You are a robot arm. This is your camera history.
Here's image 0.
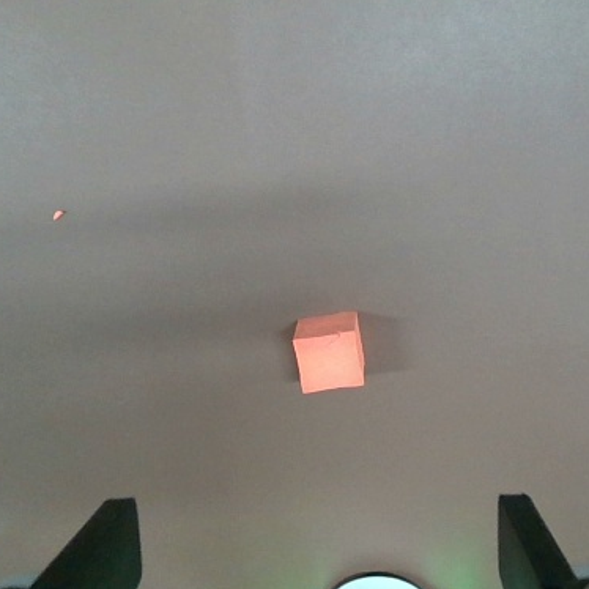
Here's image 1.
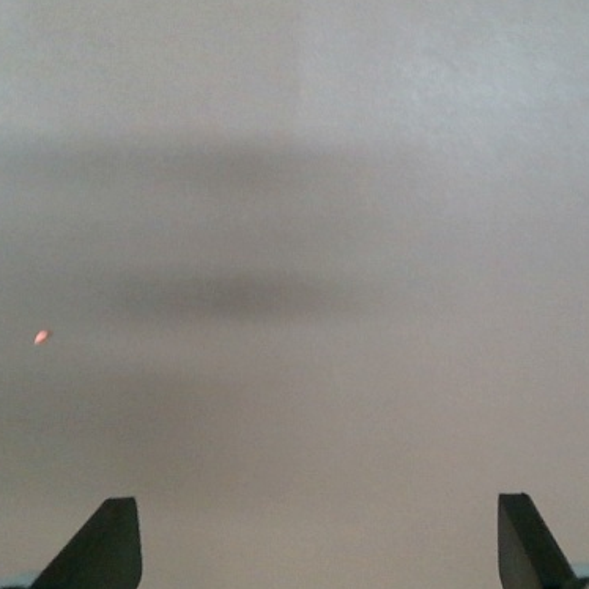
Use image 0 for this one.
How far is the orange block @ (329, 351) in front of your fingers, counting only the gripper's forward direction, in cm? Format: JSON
{"value_cm": 42.5}
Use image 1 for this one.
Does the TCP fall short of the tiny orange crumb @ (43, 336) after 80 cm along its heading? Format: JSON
{"value": false}
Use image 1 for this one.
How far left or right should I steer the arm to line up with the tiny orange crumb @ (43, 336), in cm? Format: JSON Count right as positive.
{"right_cm": -24.4}
